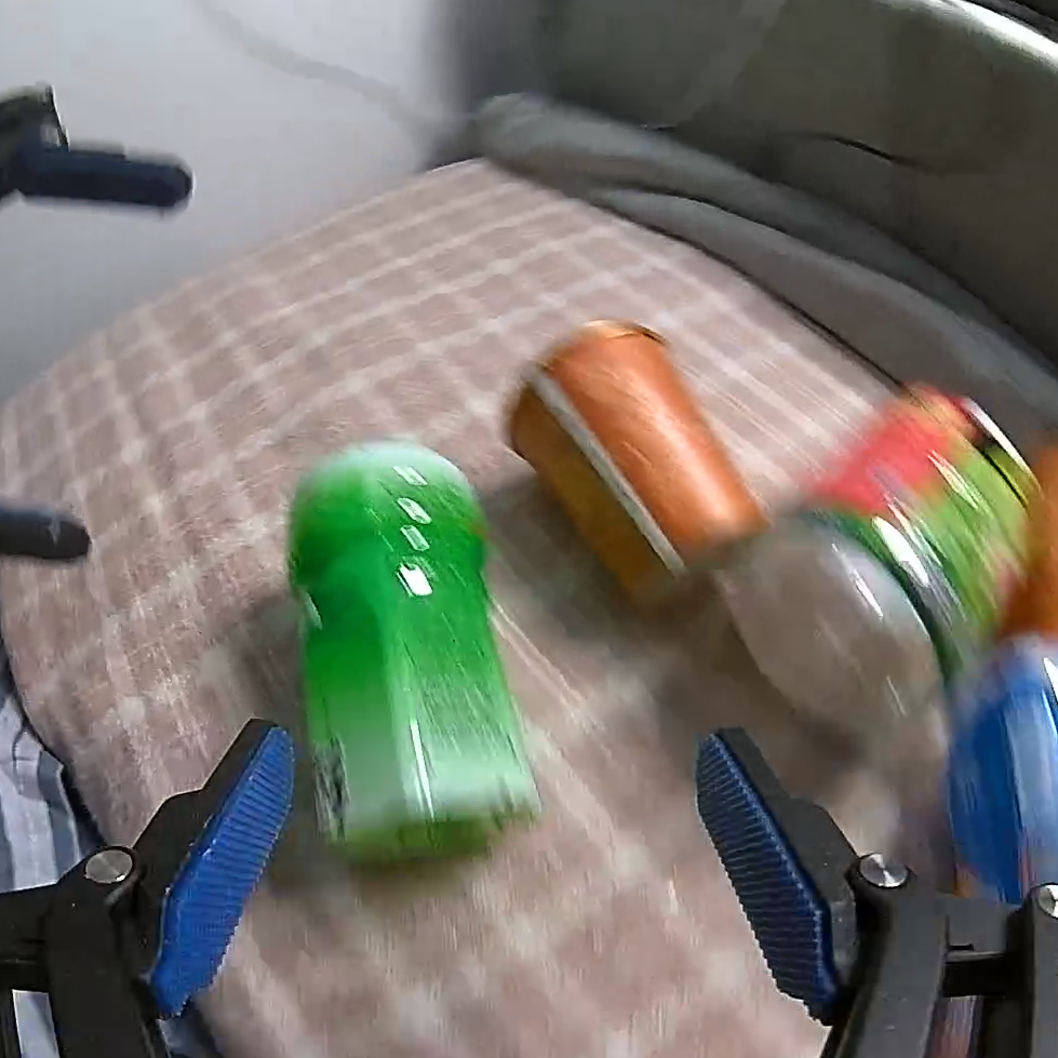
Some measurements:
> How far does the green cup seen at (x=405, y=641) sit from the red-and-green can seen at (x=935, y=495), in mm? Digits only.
148
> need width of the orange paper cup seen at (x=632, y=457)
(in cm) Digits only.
5.7
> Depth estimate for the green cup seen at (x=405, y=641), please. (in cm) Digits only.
16.7
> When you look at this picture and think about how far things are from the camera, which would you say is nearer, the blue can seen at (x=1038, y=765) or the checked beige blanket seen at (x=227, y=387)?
blue can
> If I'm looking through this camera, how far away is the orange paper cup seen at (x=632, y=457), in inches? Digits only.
7.9
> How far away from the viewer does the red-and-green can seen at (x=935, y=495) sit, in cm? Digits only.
15.1
